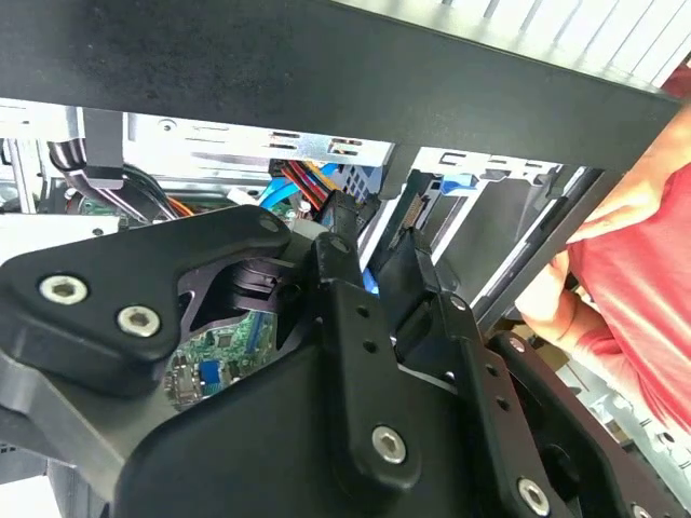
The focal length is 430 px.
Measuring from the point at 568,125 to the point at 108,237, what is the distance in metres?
0.166

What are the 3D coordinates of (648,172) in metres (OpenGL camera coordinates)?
(0.327, 0.090, -0.454)

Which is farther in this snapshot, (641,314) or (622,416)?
(622,416)

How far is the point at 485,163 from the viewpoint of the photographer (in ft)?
0.567

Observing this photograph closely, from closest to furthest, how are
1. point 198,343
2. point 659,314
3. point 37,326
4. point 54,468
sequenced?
1. point 37,326
2. point 54,468
3. point 198,343
4. point 659,314

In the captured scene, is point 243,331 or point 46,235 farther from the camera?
point 243,331

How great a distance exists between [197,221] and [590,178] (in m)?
0.186

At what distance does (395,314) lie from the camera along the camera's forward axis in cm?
13.7

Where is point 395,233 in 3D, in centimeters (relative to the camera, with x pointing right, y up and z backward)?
(2.6, 1.1, -21.7)

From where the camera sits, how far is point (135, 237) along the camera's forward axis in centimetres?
8.7

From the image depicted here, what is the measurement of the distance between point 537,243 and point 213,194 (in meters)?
0.234

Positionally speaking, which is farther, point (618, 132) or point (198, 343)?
point (198, 343)

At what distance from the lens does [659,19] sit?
0.376 metres

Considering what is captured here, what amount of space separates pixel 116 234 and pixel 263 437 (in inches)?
1.98

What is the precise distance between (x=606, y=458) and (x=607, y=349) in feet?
2.463

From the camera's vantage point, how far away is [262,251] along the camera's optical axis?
11.0 centimetres

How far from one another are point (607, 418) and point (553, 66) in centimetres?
264.3

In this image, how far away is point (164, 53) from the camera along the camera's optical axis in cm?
9.9

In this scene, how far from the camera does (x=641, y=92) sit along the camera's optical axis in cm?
16.9

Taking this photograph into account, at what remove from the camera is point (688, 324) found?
590 mm

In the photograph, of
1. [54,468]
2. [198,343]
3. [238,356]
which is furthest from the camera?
[238,356]

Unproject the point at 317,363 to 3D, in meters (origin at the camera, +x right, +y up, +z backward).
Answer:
(-0.005, -0.021, -0.084)

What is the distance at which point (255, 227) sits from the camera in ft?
0.367
